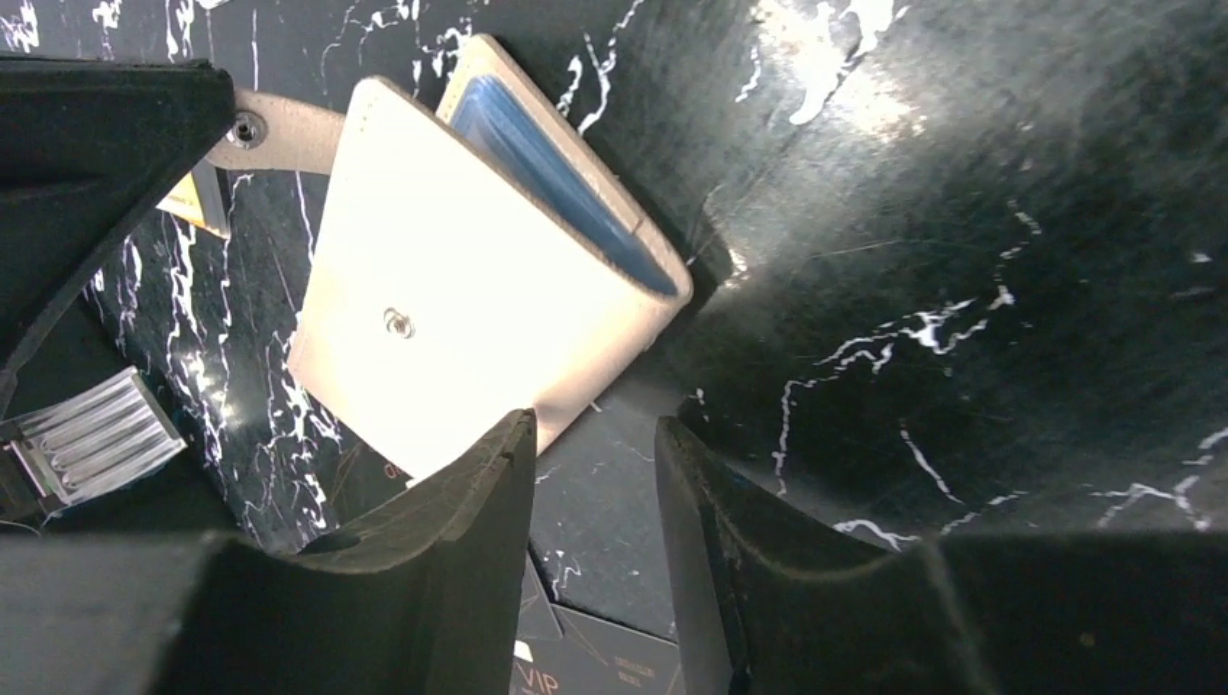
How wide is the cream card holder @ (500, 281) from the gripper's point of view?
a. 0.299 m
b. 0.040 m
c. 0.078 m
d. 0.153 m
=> c
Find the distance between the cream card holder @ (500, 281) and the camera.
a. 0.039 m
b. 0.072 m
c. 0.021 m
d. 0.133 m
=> d
